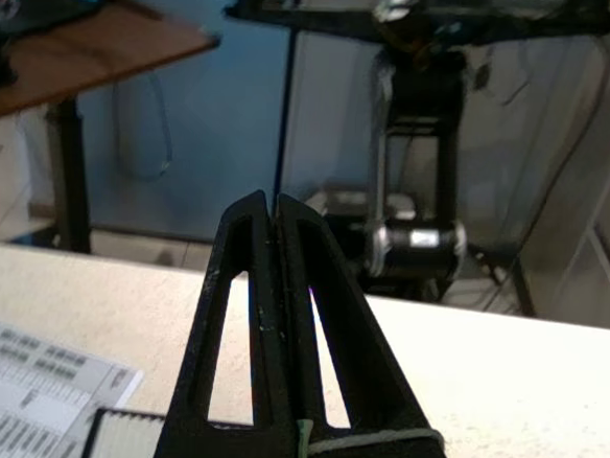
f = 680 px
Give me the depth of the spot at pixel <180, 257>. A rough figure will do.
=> Approximately 2.0 m.
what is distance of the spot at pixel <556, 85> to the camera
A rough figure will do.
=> Approximately 1.8 m.
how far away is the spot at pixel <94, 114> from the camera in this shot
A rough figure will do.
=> Approximately 1.8 m.
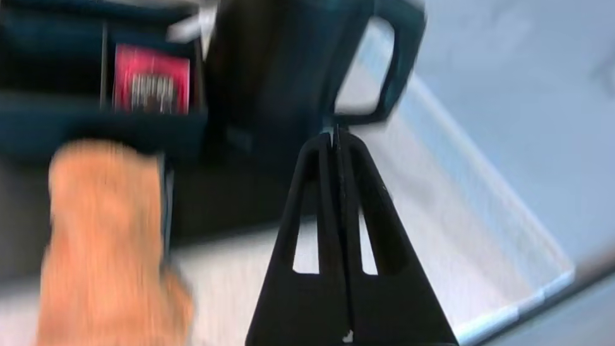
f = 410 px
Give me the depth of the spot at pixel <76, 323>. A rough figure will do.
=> Approximately 0.2 m.
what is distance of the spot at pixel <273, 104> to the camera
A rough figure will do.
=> Approximately 0.3 m.
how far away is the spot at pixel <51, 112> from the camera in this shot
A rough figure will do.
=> Approximately 0.3 m.
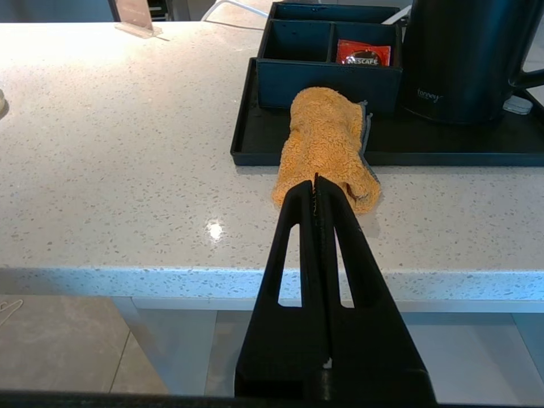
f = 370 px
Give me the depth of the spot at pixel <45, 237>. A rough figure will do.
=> Approximately 0.3 m.
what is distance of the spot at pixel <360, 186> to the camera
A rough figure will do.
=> Approximately 0.3 m.
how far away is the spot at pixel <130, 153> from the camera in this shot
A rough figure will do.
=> Approximately 0.4 m.
